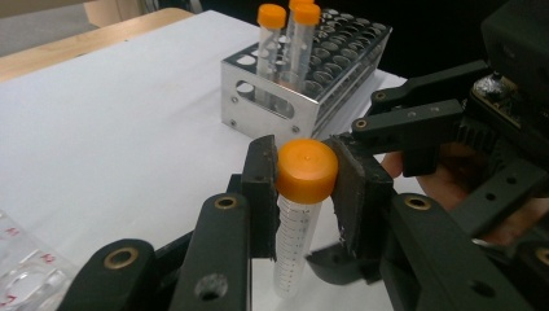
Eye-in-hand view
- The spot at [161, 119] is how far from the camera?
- Looks like 30.2 cm.
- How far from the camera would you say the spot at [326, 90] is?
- 24.7 cm from the camera.
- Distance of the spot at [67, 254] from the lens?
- It's 19.2 cm away.
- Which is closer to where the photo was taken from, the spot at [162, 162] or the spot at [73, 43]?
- The nearer one is the spot at [162, 162].
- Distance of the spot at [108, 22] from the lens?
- 179.5 cm.
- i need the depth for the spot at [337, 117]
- Roughly 33.8 cm.
